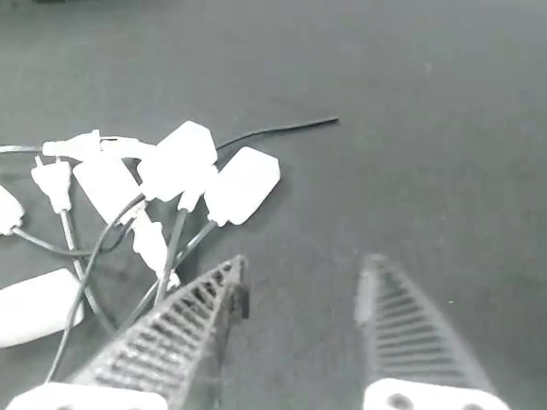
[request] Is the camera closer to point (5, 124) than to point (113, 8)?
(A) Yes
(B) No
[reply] A
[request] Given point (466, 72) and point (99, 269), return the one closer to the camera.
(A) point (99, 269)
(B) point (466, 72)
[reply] A
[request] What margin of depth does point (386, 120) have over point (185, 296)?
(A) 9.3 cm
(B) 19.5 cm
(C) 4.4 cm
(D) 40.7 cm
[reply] B
